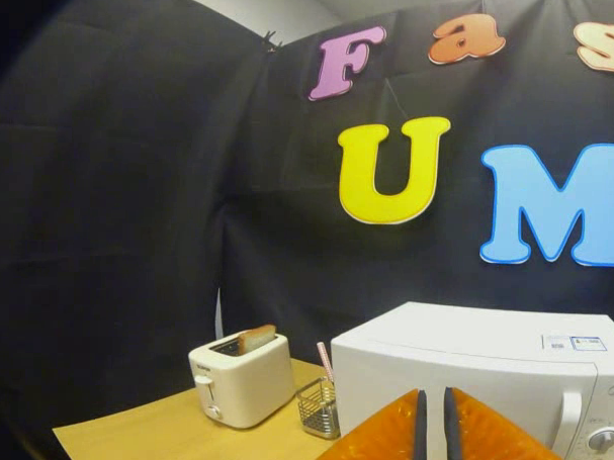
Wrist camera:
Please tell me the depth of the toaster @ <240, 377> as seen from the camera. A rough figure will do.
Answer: It's roughly 536 mm from the lens.
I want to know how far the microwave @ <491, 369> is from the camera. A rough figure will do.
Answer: It's about 281 mm away.
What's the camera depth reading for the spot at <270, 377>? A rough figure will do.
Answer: Depth: 609 mm.
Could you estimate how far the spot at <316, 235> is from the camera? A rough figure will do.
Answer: Close to 926 mm.
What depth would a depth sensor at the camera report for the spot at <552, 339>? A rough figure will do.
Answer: Maybe 317 mm.
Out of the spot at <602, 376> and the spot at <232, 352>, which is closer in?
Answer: The spot at <602, 376> is nearer.
